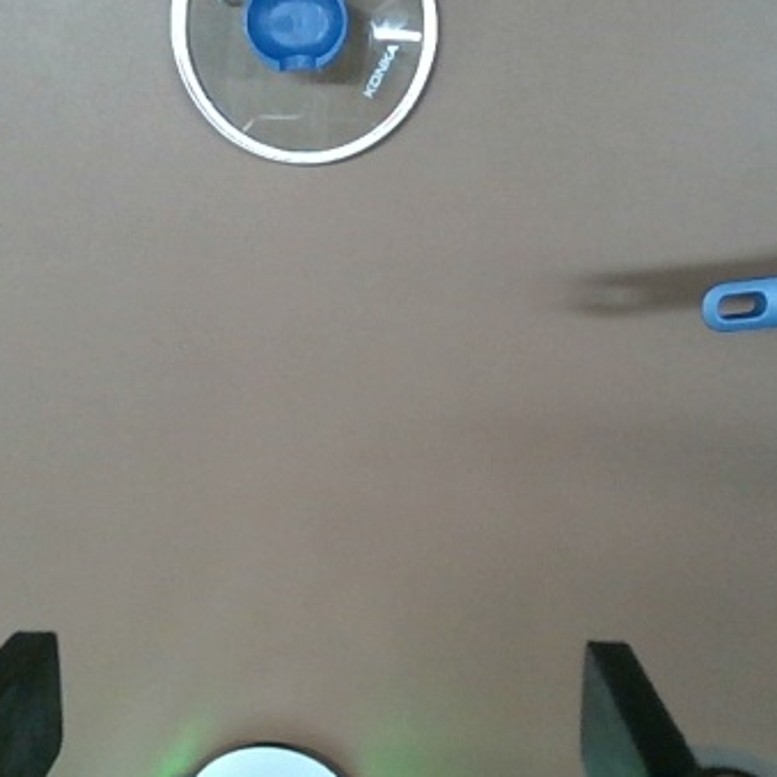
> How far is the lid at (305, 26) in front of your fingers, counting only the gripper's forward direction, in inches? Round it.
Roughly 15 inches.
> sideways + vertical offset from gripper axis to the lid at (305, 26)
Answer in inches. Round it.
Left 1 inch, up 9 inches.
